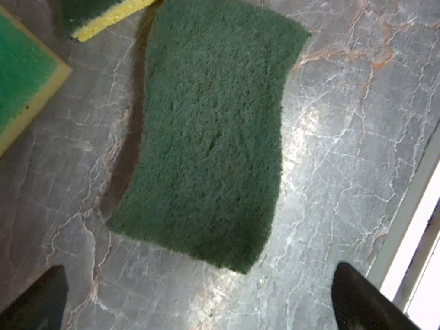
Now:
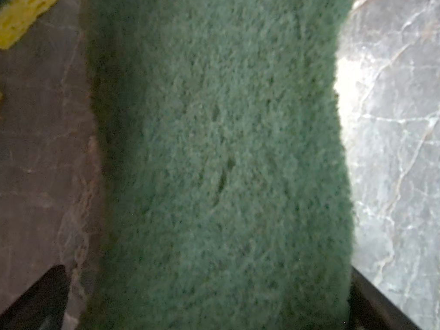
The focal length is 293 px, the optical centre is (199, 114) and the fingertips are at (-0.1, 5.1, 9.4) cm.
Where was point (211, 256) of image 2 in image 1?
[199, 187]
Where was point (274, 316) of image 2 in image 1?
[229, 230]
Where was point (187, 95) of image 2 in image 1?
[200, 91]
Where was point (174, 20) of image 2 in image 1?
[200, 49]
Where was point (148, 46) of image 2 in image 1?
[183, 60]
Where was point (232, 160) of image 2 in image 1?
[220, 133]
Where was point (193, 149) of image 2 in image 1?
[198, 123]
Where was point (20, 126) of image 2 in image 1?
[79, 94]
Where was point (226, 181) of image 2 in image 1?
[214, 144]
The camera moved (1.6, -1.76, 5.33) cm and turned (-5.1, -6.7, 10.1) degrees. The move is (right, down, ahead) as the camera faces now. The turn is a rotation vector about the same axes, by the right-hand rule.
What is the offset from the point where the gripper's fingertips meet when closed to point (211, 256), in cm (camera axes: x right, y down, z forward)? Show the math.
Same point in image 1: (199, 187)
Lens distortion: small
With the camera's turn undone = (199, 187) rotated by (5.1, 6.7, -10.1) degrees = (243, 156)
Parallax in y = 156 - 256 = -100 px
Pixels from centre = 156 - 114 = 42 px
Depth = (focal length * move down - pixels from centre * move ahead) / parallax = (293 * (-1.76) - 42 * 5.33) / (-100) = (-515.68 - 223.86) / (-100) = -739.54 / (-100) = 7.4 cm
Right of the camera ≈ 0.3 cm
Down from the camera ≈ 3.4 cm
From the fingertips = (right, down, depth) - fingertips = (0.3, 3.4, 7.4) - (-0.1, 5.1, 9.4) = (0.4, -1.7, -2.0) cm
Between the fingers? no
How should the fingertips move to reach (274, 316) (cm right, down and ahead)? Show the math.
Same point in image 1: (229, 230)
Lens distortion: small
With the camera's turn undone = (229, 230) rotated by (5.1, 6.7, -10.1) degrees = (280, 193)
Parallax in y = 193 - 316 = -123 px
Pixels from centre = 193 - 114 = 79 px
Depth = (focal length * move down - pixels from centre * move ahead) / parallax = (293 * (-1.76) - 79 * 5.33) / (-123) = (-515.68 - 421.07) / (-123) = -936.75 / (-123) = 7.6 cm
Right of the camera ≈ 2.0 cm
Down from the camera ≈ 4.9 cm
From the fingertips = (right, down, depth) - fingertips = (2.0, 4.9, 7.6) - (-0.1, 5.1, 9.4) = (2.1, -0.2, -1.8) cm
Between the fingers? maybe
